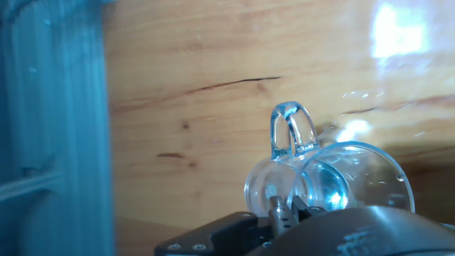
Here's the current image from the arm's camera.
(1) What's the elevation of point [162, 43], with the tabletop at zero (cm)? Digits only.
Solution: 0.0
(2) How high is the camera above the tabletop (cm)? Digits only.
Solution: 48.7
